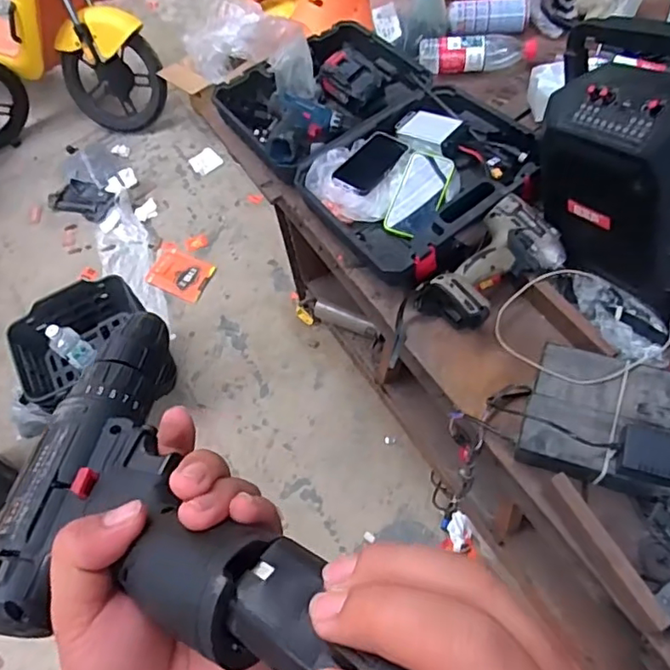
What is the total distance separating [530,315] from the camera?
2.815 feet

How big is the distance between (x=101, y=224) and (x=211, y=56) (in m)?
0.701

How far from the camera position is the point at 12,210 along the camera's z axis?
204.6cm

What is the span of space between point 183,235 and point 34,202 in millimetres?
611

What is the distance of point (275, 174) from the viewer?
1026mm

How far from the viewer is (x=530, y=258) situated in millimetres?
818

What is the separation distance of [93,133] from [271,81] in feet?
4.466

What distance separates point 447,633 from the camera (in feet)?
0.501

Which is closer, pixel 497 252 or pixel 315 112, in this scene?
pixel 497 252

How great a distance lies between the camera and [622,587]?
636 millimetres

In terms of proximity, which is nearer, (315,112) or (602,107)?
(602,107)

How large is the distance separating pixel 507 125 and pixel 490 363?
0.424 m

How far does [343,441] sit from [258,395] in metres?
0.291

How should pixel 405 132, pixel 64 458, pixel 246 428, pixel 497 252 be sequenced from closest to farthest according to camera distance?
pixel 64 458 → pixel 497 252 → pixel 405 132 → pixel 246 428

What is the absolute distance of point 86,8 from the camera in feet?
6.349

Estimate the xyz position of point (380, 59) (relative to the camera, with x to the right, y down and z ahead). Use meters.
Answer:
(0.091, -0.551, 1.127)

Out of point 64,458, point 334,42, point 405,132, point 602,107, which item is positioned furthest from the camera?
point 334,42

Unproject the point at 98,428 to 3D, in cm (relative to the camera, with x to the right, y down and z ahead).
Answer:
(-12.6, 5.0, 30.1)

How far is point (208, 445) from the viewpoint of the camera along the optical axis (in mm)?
1590

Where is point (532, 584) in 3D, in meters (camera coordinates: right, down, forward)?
(0.386, 0.487, 1.102)

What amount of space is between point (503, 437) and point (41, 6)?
2.099 metres

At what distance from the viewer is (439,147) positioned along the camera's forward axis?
939mm
